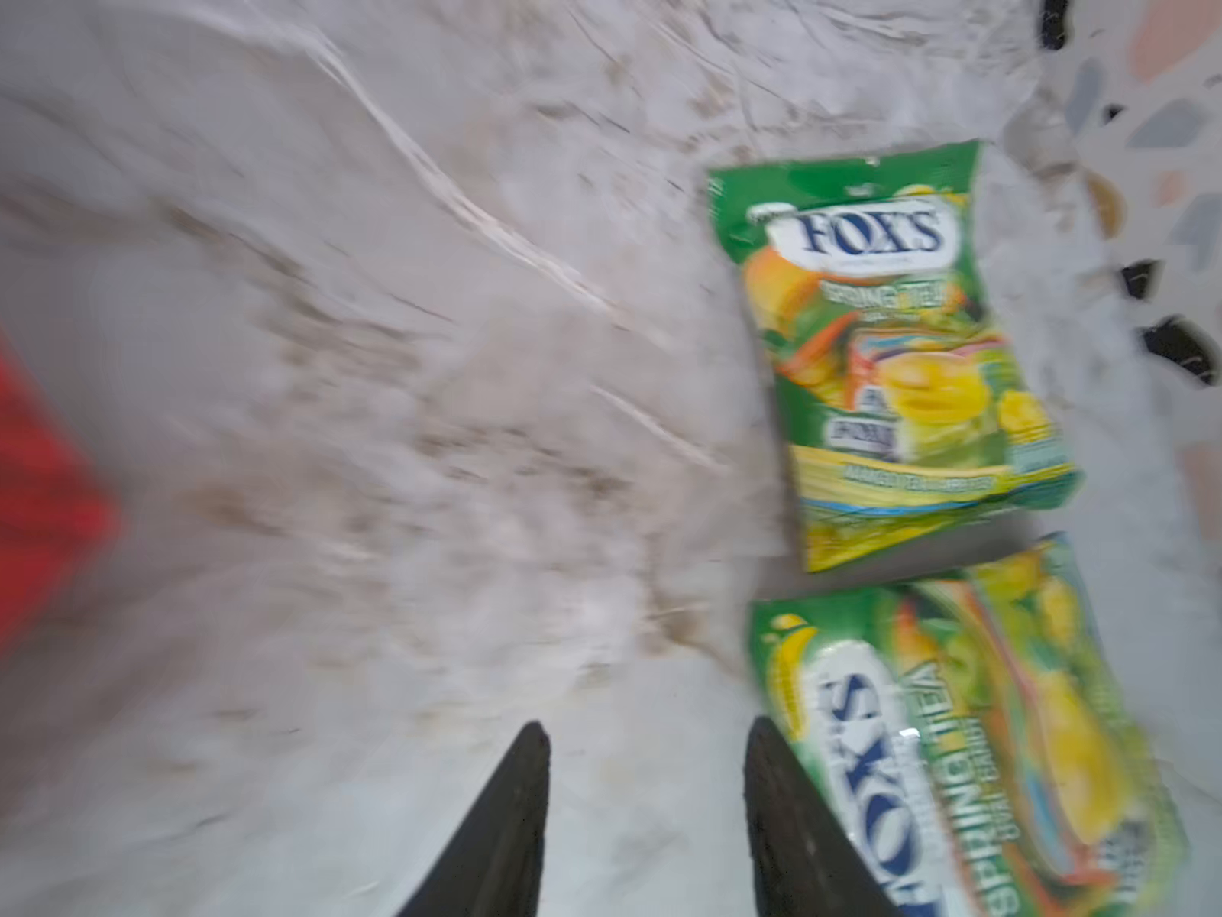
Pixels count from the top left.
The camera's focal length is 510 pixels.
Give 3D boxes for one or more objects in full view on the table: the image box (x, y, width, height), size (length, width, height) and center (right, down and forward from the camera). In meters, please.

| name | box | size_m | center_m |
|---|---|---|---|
| green candy packet | [710, 142, 369, 429] | [0.162, 0.129, 0.038] | [0.124, -0.049, 0.221] |

